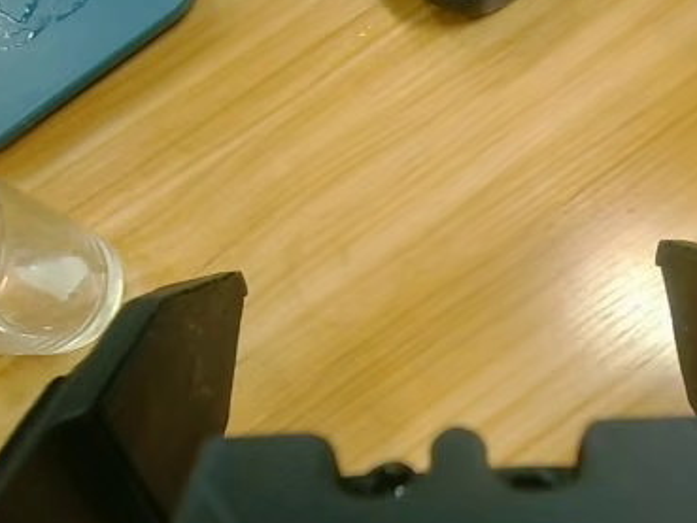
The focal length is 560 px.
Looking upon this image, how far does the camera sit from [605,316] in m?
0.260

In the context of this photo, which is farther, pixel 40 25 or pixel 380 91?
pixel 40 25

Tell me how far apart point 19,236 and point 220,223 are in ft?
0.292

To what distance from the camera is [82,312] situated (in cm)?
27.2

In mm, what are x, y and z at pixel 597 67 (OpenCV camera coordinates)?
(130, -102, 287)

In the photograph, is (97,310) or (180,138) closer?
(97,310)

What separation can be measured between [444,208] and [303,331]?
93 millimetres

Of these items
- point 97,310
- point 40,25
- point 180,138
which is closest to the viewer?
point 97,310

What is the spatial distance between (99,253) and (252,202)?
0.237 ft

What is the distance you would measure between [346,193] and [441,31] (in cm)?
10.0

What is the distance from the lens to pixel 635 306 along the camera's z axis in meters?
0.259

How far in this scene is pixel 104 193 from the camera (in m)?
0.307

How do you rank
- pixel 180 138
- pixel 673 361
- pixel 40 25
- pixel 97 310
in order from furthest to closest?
pixel 40 25 > pixel 180 138 > pixel 97 310 > pixel 673 361

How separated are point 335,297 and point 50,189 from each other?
15.1 cm

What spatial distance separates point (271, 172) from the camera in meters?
0.298

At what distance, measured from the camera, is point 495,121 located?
288 millimetres

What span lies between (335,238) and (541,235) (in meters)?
0.103

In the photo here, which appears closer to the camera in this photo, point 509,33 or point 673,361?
point 673,361

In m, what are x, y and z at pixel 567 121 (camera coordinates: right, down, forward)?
(0.113, -0.073, 0.283)

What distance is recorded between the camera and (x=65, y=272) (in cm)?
25.6

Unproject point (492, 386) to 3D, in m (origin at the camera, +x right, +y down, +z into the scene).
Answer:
(0.069, 0.060, 0.261)

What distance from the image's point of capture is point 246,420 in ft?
0.900

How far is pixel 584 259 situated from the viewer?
267mm
